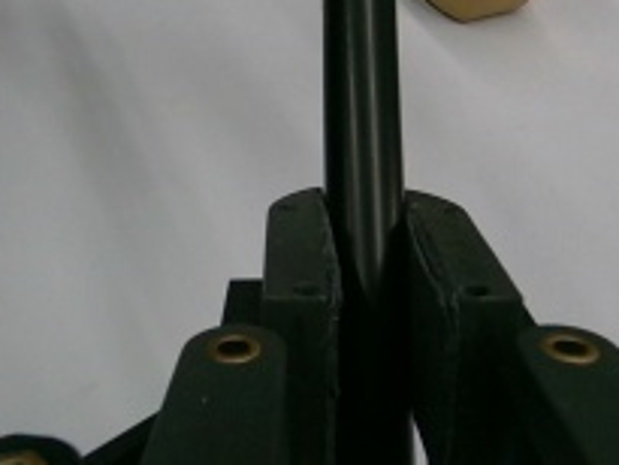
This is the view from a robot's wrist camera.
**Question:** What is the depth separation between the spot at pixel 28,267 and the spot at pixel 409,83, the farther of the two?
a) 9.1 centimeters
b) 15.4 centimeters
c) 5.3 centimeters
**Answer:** a) 9.1 centimeters

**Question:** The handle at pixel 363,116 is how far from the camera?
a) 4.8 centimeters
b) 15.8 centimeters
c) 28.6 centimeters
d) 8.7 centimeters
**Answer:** d) 8.7 centimeters

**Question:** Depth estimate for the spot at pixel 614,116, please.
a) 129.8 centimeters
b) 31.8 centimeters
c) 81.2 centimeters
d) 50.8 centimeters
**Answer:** b) 31.8 centimeters

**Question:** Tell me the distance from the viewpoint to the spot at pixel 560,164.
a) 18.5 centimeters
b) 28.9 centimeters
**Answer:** b) 28.9 centimeters

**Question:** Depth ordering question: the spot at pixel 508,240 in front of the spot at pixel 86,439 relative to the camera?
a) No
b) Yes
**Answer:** a) No

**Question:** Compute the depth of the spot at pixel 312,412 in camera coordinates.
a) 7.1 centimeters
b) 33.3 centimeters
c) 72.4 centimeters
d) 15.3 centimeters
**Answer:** a) 7.1 centimeters

